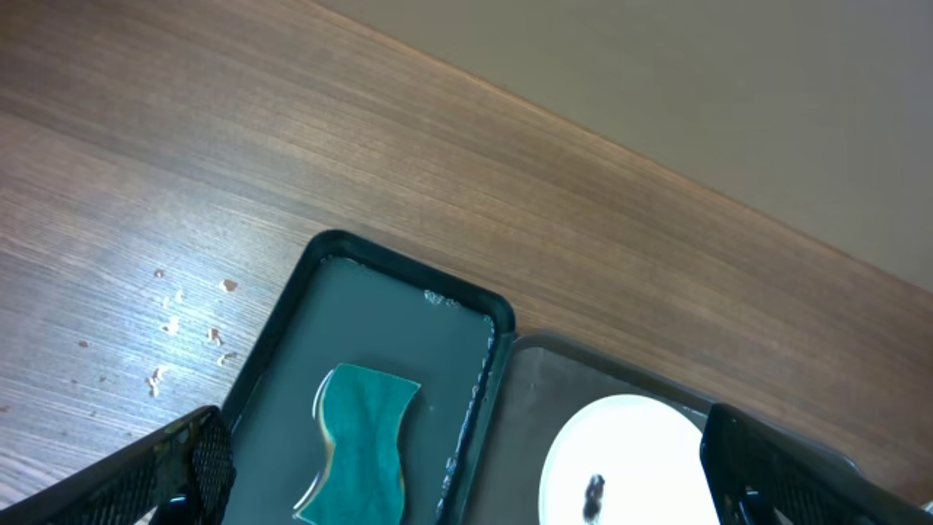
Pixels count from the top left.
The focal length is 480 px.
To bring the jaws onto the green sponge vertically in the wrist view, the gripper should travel 0.227 metres down.
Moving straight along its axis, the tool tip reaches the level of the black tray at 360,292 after 0.293 metres.
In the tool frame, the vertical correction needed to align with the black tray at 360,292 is 0.135 metres down.
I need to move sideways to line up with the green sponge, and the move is 0.078 metres to the left.
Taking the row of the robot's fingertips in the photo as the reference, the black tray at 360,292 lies above it.
